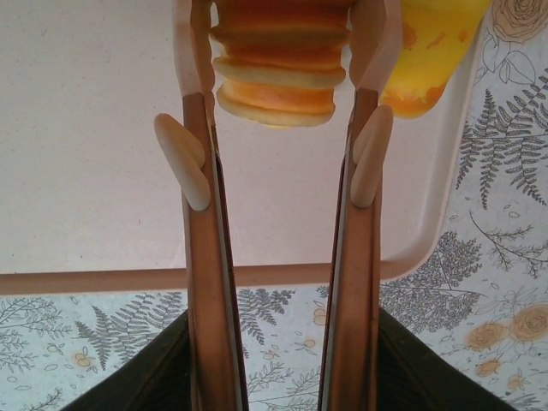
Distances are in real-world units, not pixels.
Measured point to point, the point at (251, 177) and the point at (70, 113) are 103 millimeters apart.
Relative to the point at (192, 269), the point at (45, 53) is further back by 86 millimeters.
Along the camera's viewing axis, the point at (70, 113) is 176 millimeters out.
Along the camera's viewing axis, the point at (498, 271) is 245 millimeters out.
